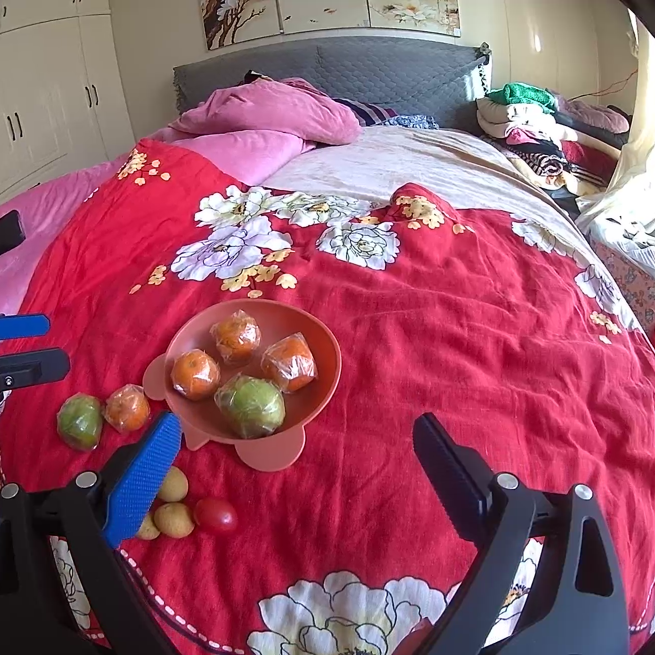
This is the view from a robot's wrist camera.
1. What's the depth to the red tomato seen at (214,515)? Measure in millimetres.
164 mm
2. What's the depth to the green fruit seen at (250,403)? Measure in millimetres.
200 mm
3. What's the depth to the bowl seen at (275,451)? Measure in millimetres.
192 mm
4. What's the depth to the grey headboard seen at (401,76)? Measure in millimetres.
1270 mm
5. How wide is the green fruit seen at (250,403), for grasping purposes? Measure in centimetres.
4.0 cm
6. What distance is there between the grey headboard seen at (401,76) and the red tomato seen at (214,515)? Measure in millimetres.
2075 mm
